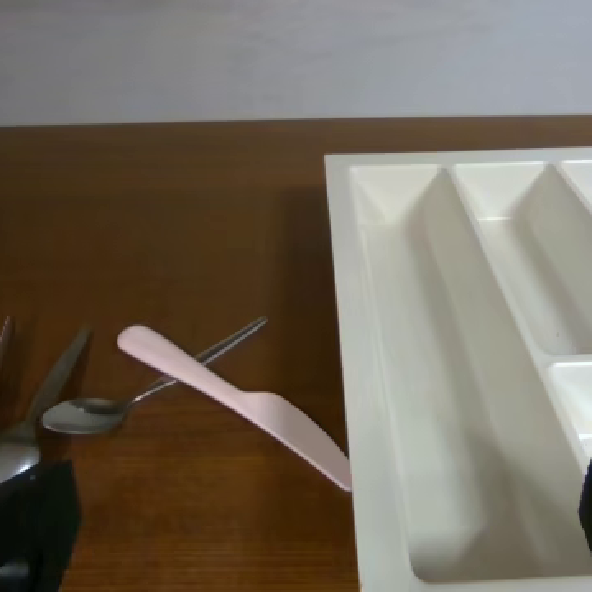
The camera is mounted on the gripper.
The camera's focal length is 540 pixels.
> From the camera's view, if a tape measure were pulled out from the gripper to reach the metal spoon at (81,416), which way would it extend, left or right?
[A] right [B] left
[B] left
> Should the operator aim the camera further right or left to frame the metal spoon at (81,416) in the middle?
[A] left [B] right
[A] left
